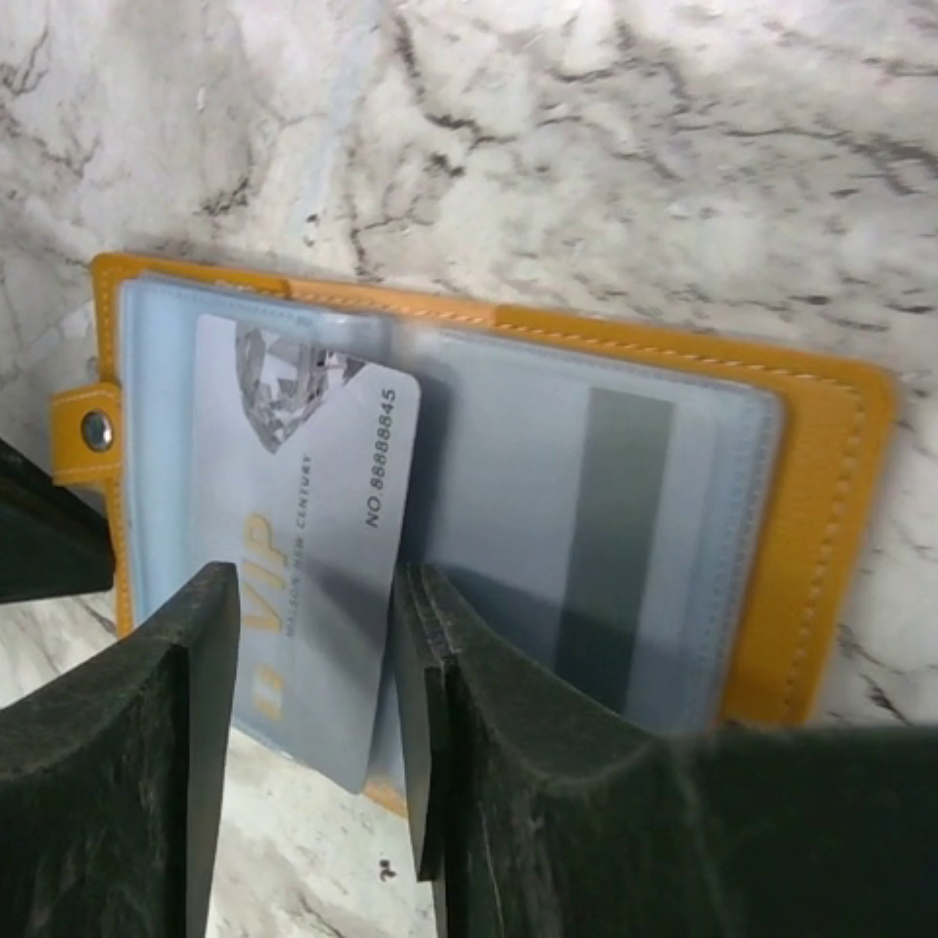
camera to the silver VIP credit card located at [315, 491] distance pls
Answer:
approx. 15.7 cm
